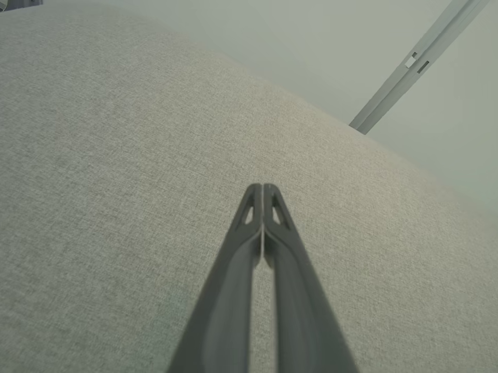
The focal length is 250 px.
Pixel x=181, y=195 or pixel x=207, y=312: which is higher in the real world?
pixel x=207, y=312
